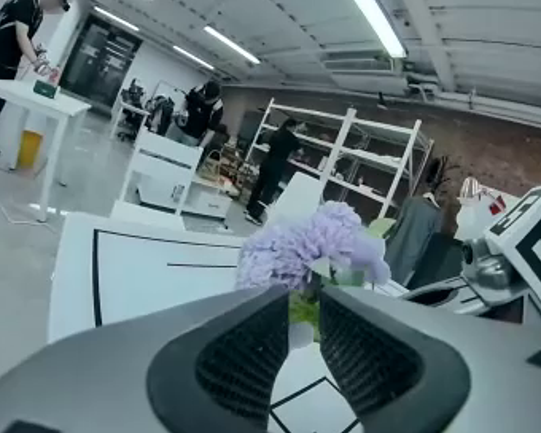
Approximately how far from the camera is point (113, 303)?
0.256 m

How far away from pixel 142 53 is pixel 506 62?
6.375 metres

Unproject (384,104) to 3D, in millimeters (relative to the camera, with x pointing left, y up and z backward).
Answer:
(-1527, 1481, -2756)

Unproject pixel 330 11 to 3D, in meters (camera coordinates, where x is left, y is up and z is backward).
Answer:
(-0.668, 2.450, -2.174)

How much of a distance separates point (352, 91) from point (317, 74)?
861 mm

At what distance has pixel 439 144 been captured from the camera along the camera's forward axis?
8.210 ft

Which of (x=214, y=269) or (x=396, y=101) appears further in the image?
(x=396, y=101)

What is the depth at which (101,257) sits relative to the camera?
0.312m

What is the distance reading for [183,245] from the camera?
0.454 m

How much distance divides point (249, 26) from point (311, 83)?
1569mm

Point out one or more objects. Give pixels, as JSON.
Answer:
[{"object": "flowers", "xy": [309, 244]}]

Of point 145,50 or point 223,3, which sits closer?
point 223,3

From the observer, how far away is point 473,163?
2.209m

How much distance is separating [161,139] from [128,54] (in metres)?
5.025

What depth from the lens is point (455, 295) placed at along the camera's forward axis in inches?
6.67

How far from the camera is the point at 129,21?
3.850 meters

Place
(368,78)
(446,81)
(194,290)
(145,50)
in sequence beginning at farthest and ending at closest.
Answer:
(145,50) → (368,78) → (446,81) → (194,290)

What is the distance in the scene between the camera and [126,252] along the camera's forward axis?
0.352 metres
